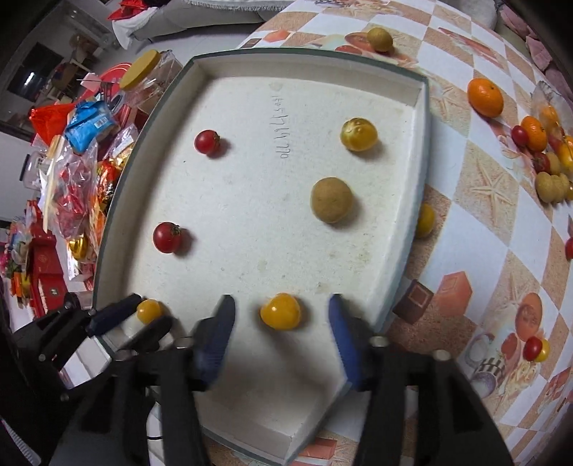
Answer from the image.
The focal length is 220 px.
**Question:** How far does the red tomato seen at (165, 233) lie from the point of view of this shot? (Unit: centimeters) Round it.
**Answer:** Along the camera's viewing axis, the red tomato seen at (165, 233) is 14 centimeters out.

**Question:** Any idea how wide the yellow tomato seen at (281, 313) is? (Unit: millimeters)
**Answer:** To grasp the yellow tomato seen at (281, 313), the gripper must open about 23 millimeters.

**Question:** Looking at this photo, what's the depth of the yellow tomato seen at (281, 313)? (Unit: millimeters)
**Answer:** The depth of the yellow tomato seen at (281, 313) is 119 millimeters.

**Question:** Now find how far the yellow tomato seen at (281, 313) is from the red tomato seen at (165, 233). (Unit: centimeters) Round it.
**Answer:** From the red tomato seen at (165, 233) to the yellow tomato seen at (281, 313) it is 9 centimeters.

